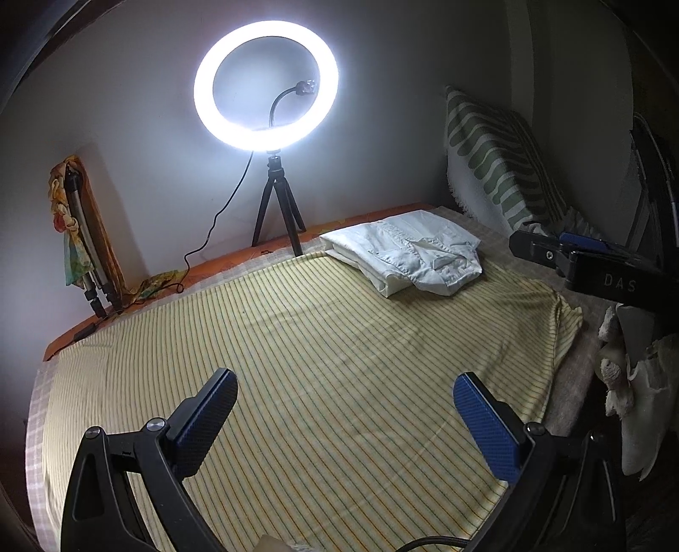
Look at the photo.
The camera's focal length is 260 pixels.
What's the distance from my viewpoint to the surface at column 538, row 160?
68.8 centimeters.
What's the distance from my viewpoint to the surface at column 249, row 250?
54.6 centimeters.
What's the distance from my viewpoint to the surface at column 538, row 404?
22.1 centimeters.
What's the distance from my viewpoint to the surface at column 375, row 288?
41.3 centimeters.
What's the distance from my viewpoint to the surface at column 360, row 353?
30.9 centimeters.
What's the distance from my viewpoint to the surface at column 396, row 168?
65.7 centimeters.
